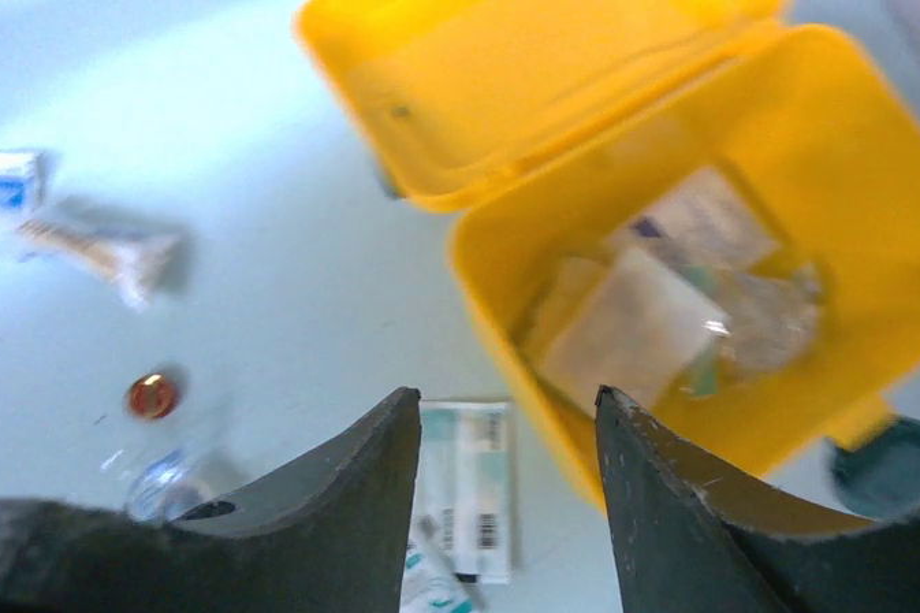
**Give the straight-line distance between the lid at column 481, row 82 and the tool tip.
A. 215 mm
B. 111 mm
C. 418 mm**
A

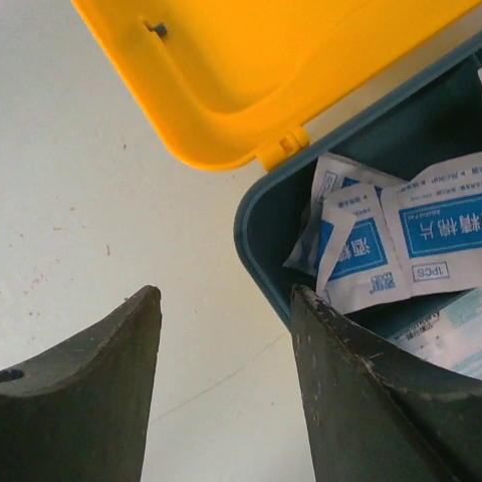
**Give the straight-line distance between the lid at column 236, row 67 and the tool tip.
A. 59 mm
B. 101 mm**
B

